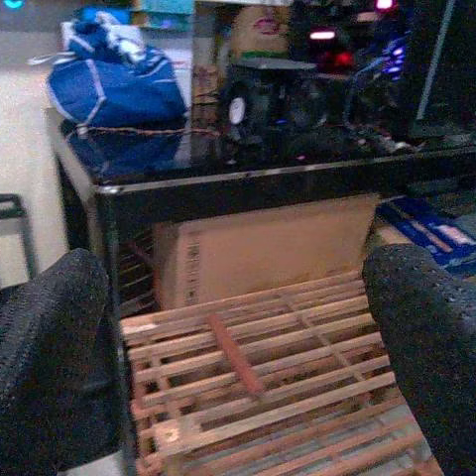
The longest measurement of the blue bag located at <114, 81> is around 12 inches.
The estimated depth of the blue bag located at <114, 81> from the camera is 34 inches.
